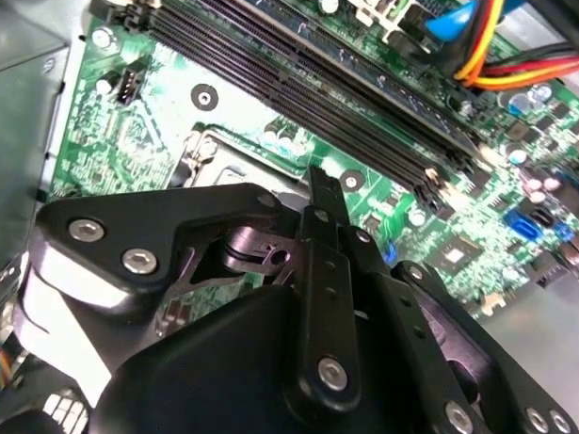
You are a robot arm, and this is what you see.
deeper object, the spot at (361, 319) vs the spot at (86, 45): the spot at (86, 45)
deeper object, the spot at (81, 348) vs the spot at (27, 390): the spot at (27, 390)
deeper object, the spot at (573, 23) vs the spot at (550, 266): the spot at (550, 266)
camera range to the spot at (376, 33): 13.8 centimetres
the spot at (86, 45) → the spot at (376, 33) length: 11.3 centimetres
the spot at (27, 390) to the spot at (361, 319) straight line: 16.4 centimetres
